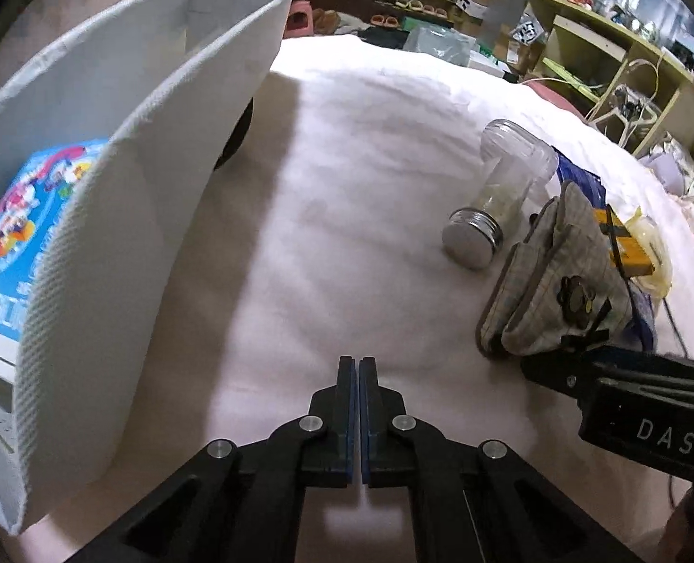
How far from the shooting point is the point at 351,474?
0.202ft

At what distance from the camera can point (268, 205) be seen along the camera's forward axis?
14.4 centimetres

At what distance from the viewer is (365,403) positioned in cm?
8.6

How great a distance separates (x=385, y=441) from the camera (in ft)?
0.229

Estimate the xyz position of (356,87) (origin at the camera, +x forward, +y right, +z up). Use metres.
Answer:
(0.210, 0.007, 0.166)

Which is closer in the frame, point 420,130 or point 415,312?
point 415,312

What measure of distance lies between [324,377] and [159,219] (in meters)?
0.083

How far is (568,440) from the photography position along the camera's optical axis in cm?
10.0

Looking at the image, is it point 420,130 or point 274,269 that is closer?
point 274,269

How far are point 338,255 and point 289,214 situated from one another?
34mm

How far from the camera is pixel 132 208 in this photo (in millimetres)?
63

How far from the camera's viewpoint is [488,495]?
0.050 m

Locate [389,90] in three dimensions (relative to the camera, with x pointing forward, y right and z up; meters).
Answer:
(0.215, 0.036, 0.168)

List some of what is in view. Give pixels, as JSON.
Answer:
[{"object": "blue cartoon-printed box", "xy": [14, 233]}, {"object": "clear jar", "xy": [496, 196]}]

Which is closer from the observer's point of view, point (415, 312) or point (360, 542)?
point (360, 542)

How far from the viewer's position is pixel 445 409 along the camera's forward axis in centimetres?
10.7

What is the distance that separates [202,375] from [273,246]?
66 millimetres

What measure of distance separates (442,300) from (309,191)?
8.8 centimetres
